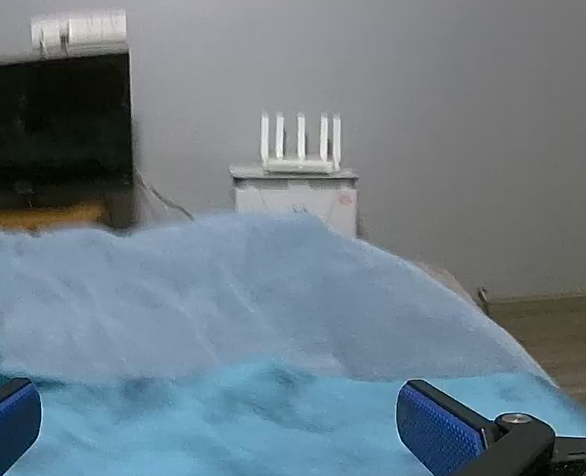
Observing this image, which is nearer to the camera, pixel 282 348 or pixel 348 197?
pixel 282 348

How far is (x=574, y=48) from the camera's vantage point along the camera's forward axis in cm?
187.2

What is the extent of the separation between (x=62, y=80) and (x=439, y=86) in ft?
4.13

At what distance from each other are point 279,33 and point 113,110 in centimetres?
60.4

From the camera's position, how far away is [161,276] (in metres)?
0.78

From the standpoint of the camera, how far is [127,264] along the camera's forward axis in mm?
826

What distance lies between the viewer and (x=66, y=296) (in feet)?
2.44

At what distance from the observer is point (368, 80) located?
182.9cm

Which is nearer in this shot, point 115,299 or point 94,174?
point 115,299

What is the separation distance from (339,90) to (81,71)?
84.5 centimetres

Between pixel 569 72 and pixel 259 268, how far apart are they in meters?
1.73

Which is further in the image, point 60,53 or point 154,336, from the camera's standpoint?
point 60,53

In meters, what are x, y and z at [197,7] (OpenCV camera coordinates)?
(-0.302, -0.777, 1.758)

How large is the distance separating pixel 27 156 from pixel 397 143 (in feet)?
4.06

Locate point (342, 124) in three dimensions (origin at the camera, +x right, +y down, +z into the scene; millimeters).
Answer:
(170, -377, 1849)

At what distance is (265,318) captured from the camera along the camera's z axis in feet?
2.13

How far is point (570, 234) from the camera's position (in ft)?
6.64

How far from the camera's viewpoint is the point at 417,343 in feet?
1.93

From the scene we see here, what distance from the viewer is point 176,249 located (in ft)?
2.75

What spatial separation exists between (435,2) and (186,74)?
2.964ft

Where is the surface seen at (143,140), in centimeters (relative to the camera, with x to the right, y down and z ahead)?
(-49.6, -33.0, 182.2)
